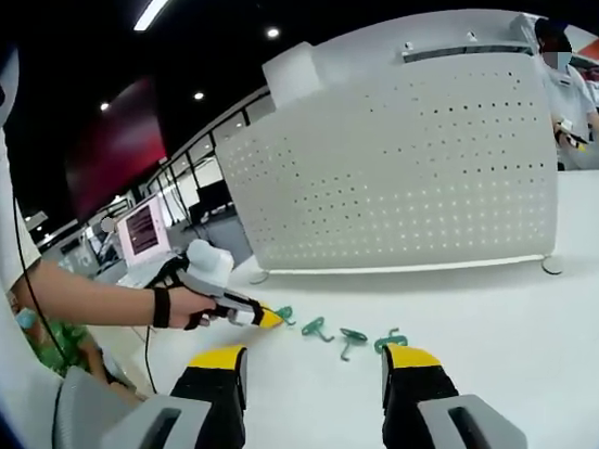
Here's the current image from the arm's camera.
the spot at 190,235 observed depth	277.4 cm
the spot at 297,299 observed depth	45.4 cm
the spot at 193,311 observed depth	30.5 cm
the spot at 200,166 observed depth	480.2 cm
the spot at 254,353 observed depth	33.4 cm
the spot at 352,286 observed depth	43.1 cm
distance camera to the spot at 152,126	56.9 cm
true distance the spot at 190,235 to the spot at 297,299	272.5 cm
